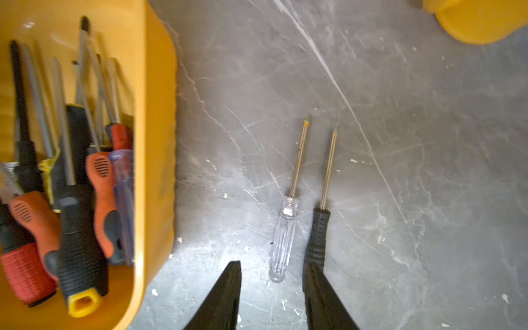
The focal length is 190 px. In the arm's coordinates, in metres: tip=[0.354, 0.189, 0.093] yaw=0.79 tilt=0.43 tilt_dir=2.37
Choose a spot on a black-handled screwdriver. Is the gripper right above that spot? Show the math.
Black-handled screwdriver: pixel (319, 234)
Where the gripper would land: (267, 218)
Error right in the picture ~ 0.047 m
Error up in the picture ~ -0.009 m
Picture right, in the arm's axes = (cos(yaw), sin(yaw)) = (cos(0.79), sin(0.79)) = (0.704, 0.710)
Picture up, in the arm's axes = (-sin(yaw), cos(yaw)) = (-0.710, 0.704)
Move = error right * picture right + error up * picture up = 0.047 * (0.704, 0.710) + (-0.009) * (-0.710, 0.704) = (0.039, 0.027) m
Goal = tip + move = (0.354, 0.189) + (0.039, 0.027) = (0.393, 0.216) m
Length of the move = sqrt(0.039**2 + 0.027**2) = 0.047 m
Lined up (within 0.02 m)? 0.047 >= 0.02, so no
